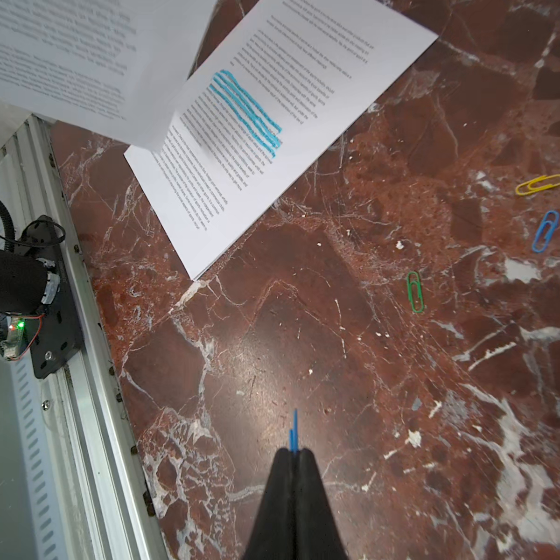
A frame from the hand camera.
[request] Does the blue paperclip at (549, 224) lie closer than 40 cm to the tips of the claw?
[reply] Yes.
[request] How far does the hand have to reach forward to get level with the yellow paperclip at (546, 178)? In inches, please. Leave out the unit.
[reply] 6.3
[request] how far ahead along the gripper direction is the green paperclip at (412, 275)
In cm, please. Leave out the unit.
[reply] 14.9
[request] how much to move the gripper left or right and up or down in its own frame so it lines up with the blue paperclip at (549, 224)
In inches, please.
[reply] right: 6.6 and up: 1.1
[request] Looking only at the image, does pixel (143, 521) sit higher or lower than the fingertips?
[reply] Lower.
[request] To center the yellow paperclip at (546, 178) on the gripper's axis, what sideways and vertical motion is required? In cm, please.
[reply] right: 17.1 and up: 5.2
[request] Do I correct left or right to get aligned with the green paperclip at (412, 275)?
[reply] right
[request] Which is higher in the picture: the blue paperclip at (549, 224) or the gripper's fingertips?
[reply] The blue paperclip at (549, 224).
